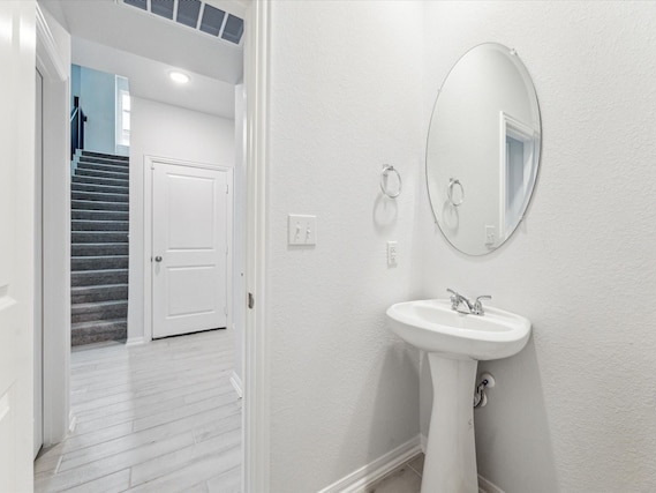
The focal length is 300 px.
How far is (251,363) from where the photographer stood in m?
1.12

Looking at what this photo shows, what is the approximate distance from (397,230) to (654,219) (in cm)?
87

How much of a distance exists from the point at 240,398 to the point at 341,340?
1312 millimetres

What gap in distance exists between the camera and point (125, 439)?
174 centimetres

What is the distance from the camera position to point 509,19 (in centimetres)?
119

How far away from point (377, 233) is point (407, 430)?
39.8 inches

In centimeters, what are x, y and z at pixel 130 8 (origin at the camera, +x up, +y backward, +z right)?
(137, -179, -113)

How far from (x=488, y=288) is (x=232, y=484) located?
57.9 inches

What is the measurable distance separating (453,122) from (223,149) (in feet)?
10.0

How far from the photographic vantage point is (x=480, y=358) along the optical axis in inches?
39.2

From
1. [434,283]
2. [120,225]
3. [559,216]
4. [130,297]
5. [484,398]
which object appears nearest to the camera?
[559,216]

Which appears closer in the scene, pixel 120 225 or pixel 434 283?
pixel 434 283

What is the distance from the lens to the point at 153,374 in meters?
2.55

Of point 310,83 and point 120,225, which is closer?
point 310,83

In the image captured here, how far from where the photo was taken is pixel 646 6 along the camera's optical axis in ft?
2.78

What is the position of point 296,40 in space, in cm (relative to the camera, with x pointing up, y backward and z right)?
(78, -115, -12)

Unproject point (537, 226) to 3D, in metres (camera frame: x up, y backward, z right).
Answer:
(0.07, -1.11, 0.79)

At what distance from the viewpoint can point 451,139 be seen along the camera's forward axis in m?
1.42

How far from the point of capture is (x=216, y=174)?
3.73 meters

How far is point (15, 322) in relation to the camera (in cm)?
66

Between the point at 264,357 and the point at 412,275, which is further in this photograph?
the point at 412,275

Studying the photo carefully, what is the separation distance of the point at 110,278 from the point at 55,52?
3.09 meters

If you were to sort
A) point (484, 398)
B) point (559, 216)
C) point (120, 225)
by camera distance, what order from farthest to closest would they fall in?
point (120, 225) → point (484, 398) → point (559, 216)
